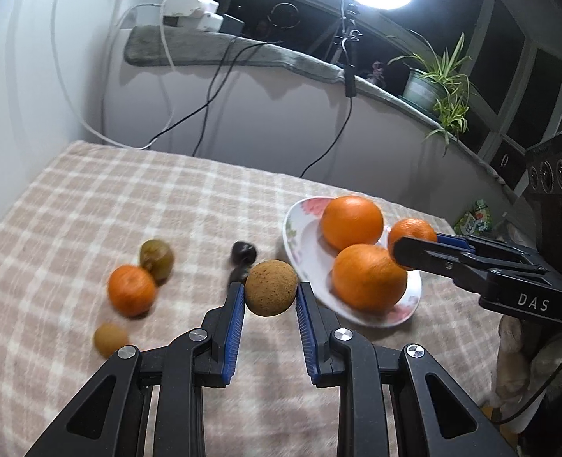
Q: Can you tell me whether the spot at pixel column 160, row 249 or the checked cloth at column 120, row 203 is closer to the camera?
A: The spot at pixel column 160, row 249.
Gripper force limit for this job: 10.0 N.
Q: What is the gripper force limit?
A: 10.0 N
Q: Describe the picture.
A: A gripper holds a round brown item over a checked tablecloth with several fruits and a plate of orange fruit, while another robot gripper holds an orange item at the right.
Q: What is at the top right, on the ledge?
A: It is a green leafy plant in a pot.
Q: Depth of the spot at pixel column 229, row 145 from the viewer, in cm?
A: 48.6 cm.
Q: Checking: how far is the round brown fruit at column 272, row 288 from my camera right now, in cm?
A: 11.1 cm.
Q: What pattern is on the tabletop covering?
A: Beige and white checks
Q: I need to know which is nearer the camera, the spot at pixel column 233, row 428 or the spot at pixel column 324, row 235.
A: The spot at pixel column 233, row 428.
